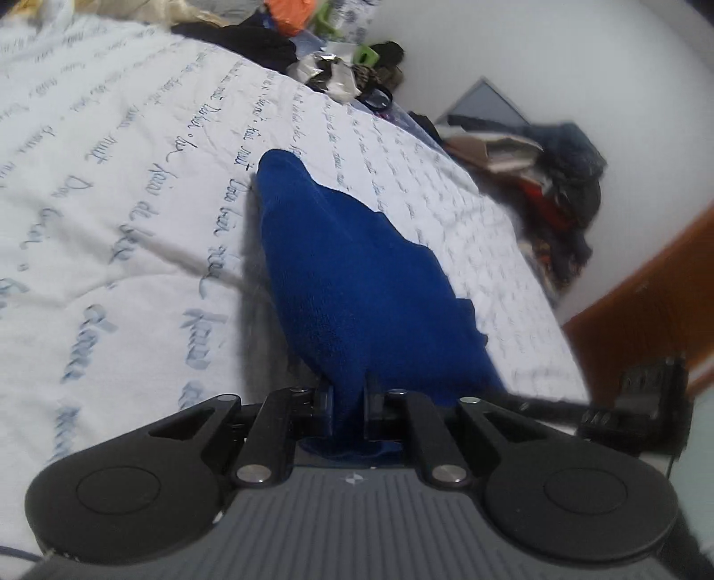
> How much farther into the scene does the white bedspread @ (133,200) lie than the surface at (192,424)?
It's 120 mm deeper.
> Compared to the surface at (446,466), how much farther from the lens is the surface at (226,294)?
150 mm more distance.
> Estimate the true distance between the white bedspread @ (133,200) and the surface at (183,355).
Somewhere around 126 mm.
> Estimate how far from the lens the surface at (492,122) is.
Around 1785 mm.
